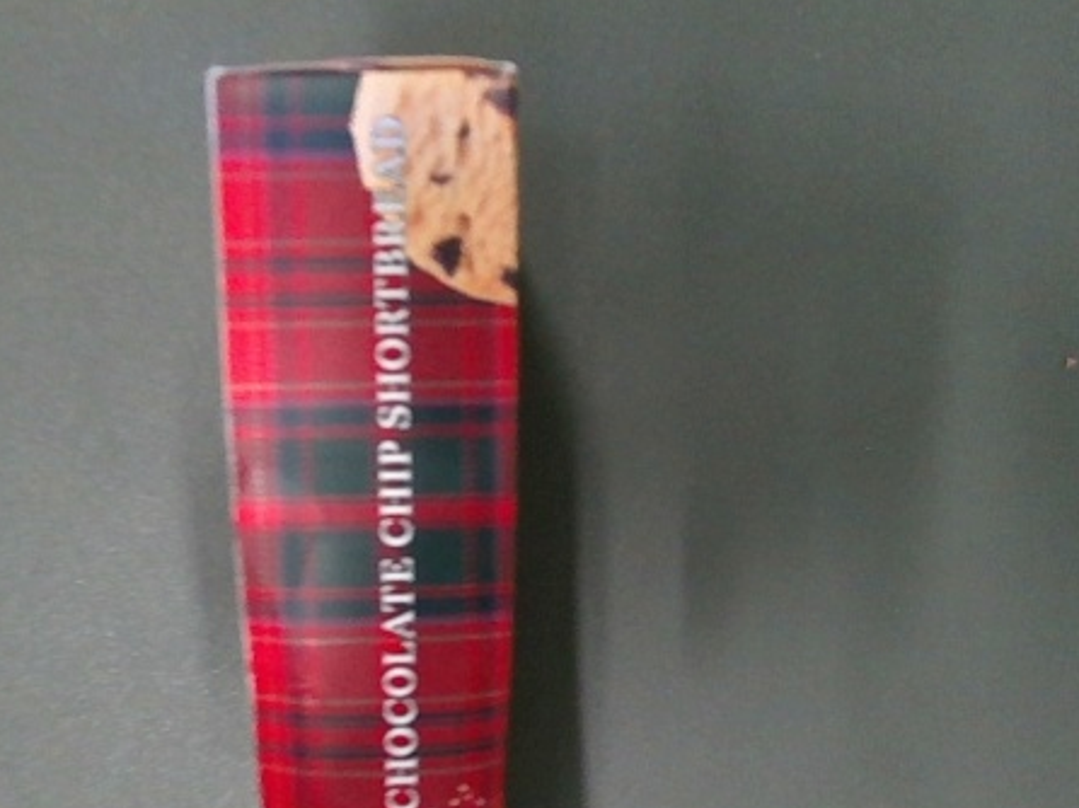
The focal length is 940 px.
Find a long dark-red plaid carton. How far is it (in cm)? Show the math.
Location: (376, 560)
Opposite edges: (242, 591), (513, 583)
Size in pixels = sqrt((513 - 242)^2 + (591 - 583)^2) = 271 px
Actual size ≈ 3.7 cm
Distance from the camera = focal length * actual size / size in pixels = 940 * 3.7 / 271 = 12.8 cm
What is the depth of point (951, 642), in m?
0.22
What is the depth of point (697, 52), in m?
0.20
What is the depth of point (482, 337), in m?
0.12
